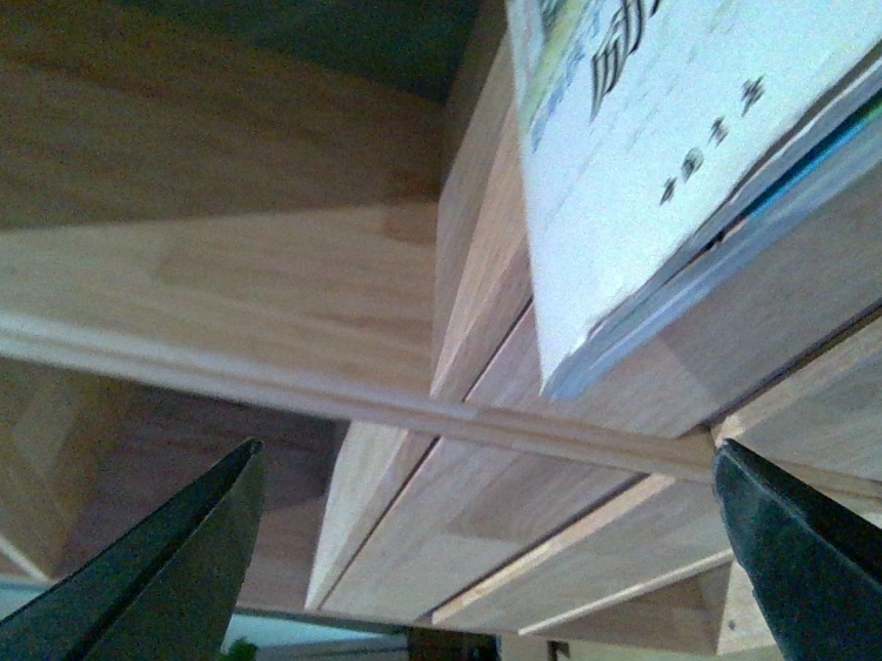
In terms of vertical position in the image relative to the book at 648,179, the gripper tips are further down.
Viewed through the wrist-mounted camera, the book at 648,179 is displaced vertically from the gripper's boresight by 4.3cm up.
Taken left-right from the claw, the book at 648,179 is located 3.3cm right.
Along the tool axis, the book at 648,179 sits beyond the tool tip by 3.3cm.
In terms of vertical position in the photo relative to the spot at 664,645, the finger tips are further up.
